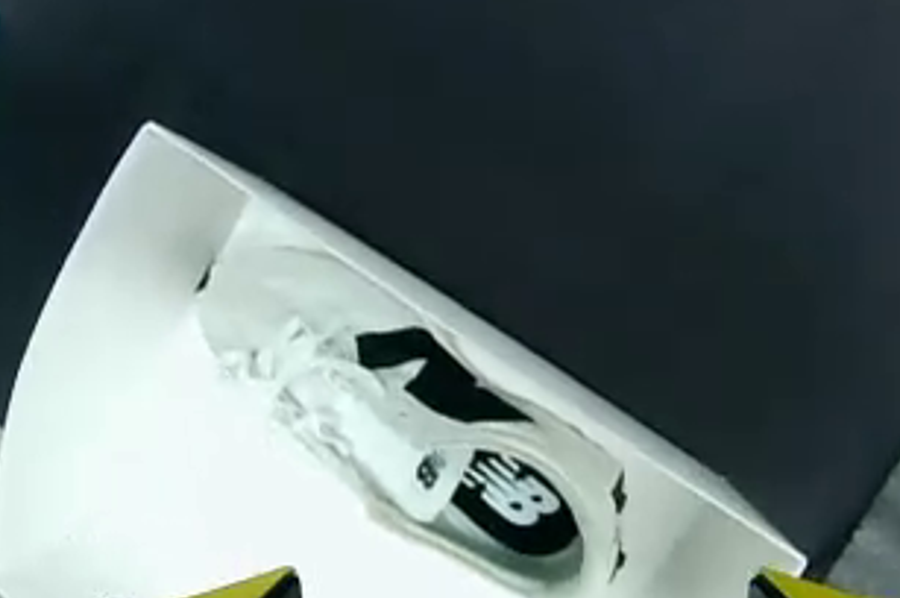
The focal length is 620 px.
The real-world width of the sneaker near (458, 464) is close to 0.090 meters.
